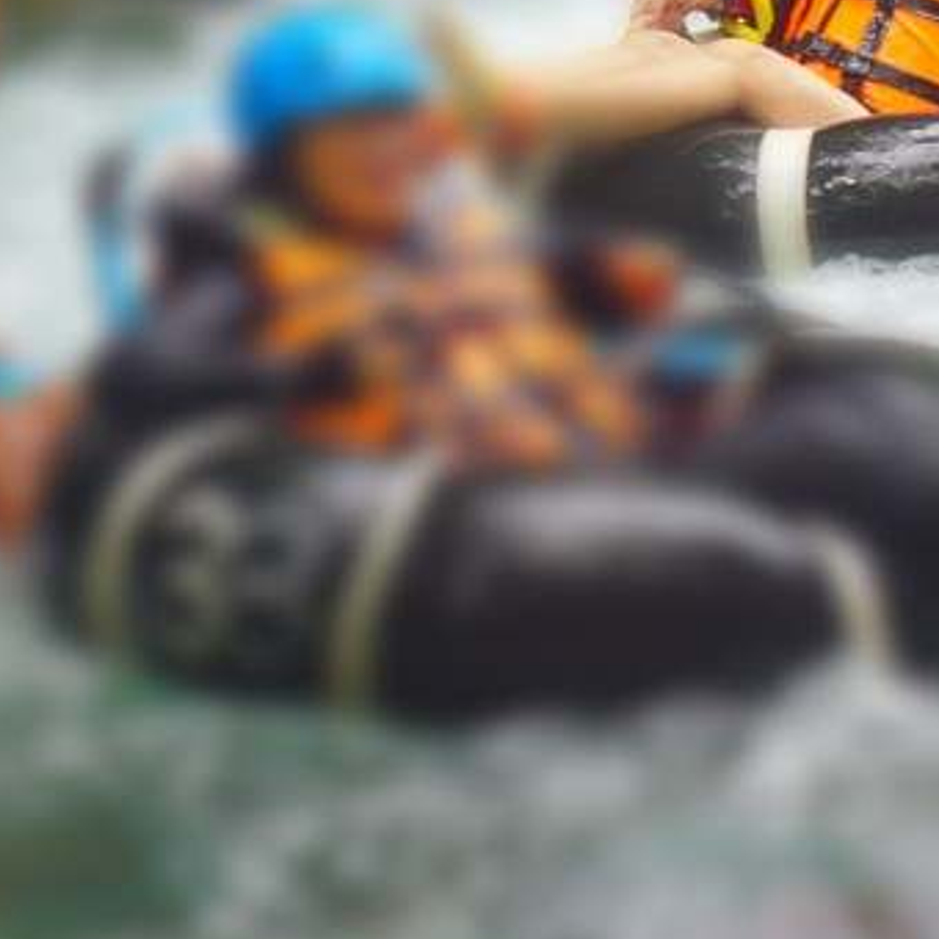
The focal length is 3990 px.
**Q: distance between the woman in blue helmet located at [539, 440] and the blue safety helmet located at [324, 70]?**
Somewhere around 0.47m.

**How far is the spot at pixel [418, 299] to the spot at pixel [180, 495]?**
Just about 0.33m.

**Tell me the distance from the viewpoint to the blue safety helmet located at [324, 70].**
I'd say 4.32m.

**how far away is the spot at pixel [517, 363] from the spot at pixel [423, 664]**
Roughly 0.35m in a straight line.

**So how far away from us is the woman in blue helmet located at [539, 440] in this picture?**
Maybe 4.40m.

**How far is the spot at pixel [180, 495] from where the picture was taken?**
I'd estimate 4.34m.

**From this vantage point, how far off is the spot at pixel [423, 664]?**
Depth: 4.41m.

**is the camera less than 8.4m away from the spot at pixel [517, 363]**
Yes.

